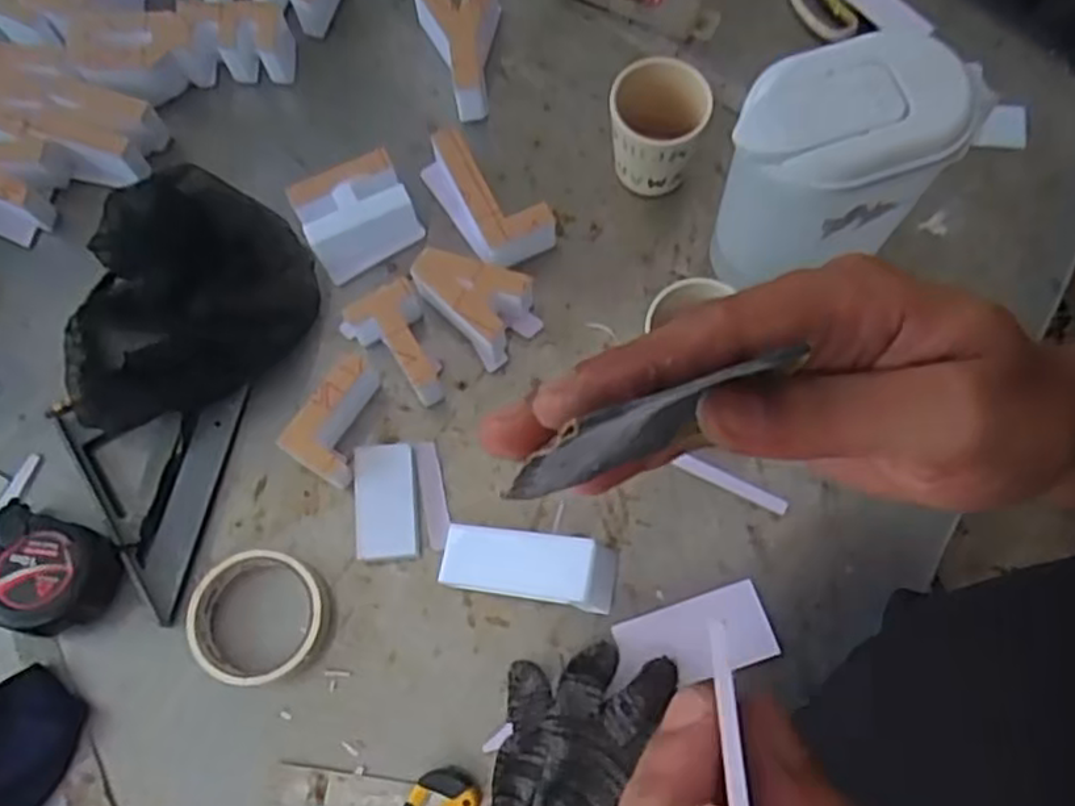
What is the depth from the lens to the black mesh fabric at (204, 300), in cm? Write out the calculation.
Edge pixels: (183, 163), (183, 415)
Physical size across the view ≈ 19.5 cm
Size in the image = 415 - 163 = 252 px
Focal length ≈ 850 px
Depth = focal length × physical size / size in the image = 850 × 19.5 / 252 = 65.8 cm
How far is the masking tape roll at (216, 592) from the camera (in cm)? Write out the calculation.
Edge pixels: (184, 617), (331, 617)
Physical size across the view ≈ 10.1 cm
Size in the image = 331 - 184 = 147 px
Depth = focal length × physical size / size in the image = 850 × 10.1 / 147 = 58.4 cm
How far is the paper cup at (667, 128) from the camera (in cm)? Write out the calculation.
Edge pixels: (661, 56), (661, 197)
Physical size across the view ≈ 11.0 cm
Size in the image = 197 - 56 = 141 px
Depth = focal length × physical size / size in the image = 850 × 11.0 / 141 = 66.3 cm
